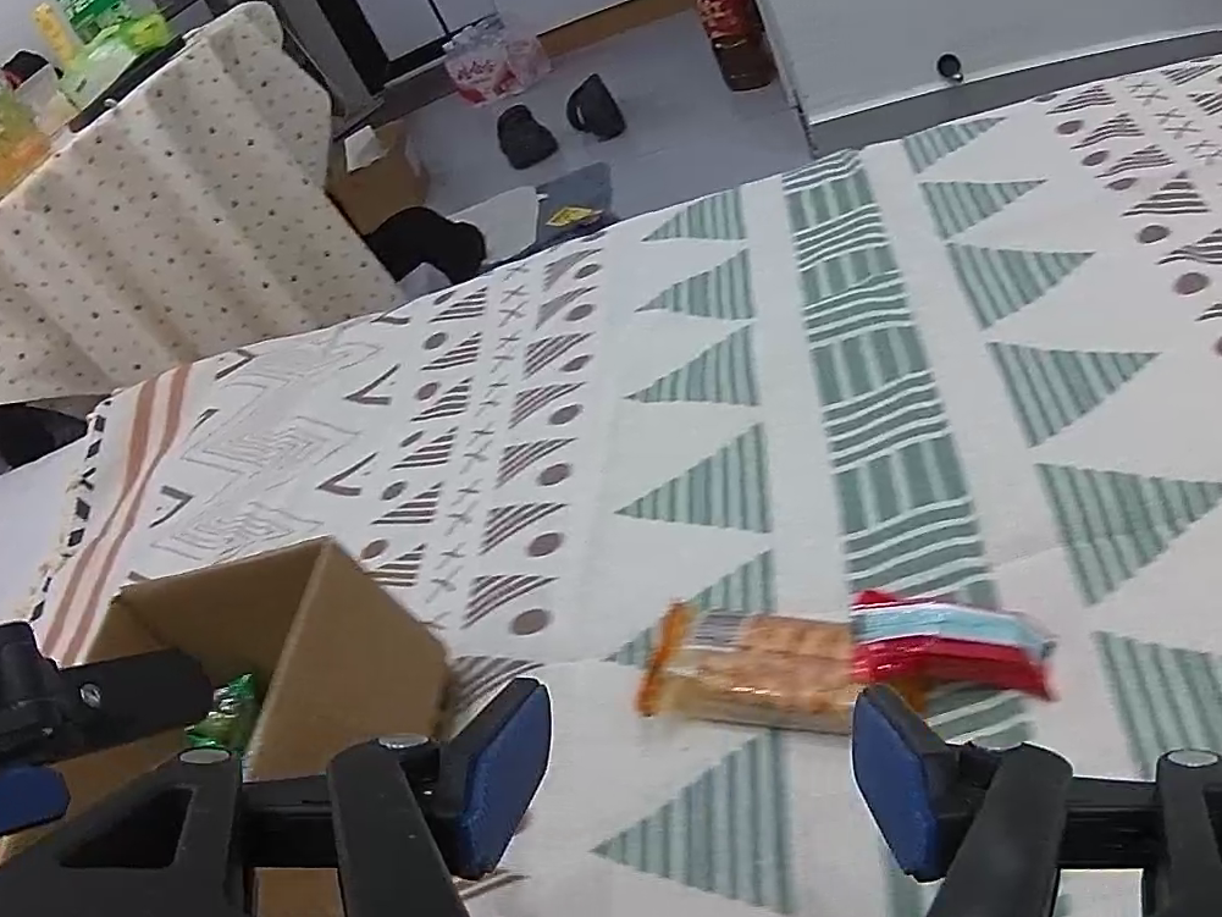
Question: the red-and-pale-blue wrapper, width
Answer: about 0.027 m

